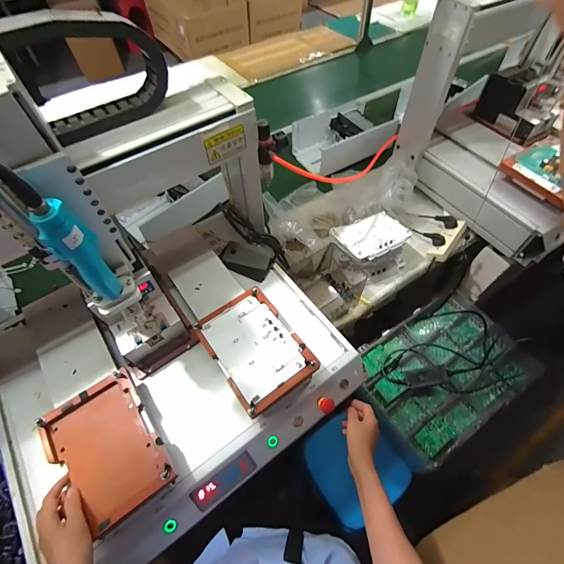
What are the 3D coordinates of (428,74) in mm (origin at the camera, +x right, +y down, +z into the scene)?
(390, -552, 852)

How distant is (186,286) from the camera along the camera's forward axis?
0.738 meters

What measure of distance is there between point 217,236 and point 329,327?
1.274 ft

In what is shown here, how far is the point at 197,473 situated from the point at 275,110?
180.0cm

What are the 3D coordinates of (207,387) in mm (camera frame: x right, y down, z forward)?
(-149, 212, 642)

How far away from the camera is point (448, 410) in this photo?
3.005ft

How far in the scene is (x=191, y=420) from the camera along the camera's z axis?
61.2cm

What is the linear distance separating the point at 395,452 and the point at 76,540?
2.488ft

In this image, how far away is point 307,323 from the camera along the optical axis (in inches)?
28.01

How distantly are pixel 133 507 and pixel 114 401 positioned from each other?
0.565ft

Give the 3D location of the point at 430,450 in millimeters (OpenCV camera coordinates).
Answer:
(389, 442, 842)

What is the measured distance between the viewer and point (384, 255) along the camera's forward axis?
86.7 centimetres

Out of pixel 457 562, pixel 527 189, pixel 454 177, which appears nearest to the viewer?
pixel 457 562

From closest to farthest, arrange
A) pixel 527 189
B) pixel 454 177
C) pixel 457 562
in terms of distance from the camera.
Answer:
pixel 457 562 → pixel 527 189 → pixel 454 177

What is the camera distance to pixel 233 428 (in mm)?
598

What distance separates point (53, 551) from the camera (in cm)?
41.8

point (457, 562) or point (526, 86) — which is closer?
point (457, 562)

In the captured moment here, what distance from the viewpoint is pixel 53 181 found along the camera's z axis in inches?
14.67

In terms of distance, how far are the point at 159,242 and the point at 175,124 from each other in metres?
0.334

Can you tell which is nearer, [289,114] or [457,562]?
[457,562]

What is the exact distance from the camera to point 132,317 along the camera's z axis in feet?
1.790

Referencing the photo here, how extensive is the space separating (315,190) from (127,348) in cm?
73.5

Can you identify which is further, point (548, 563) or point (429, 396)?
point (429, 396)
